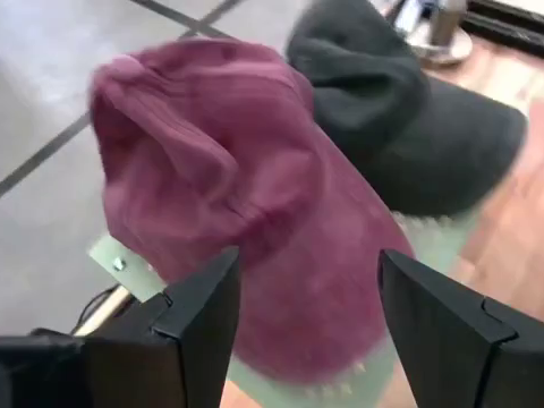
Q: Please determine how far apart the maroon hat at pixel x=241, y=194 and point x=440, y=204 are. A rough figure will do.
A: 15 centimeters
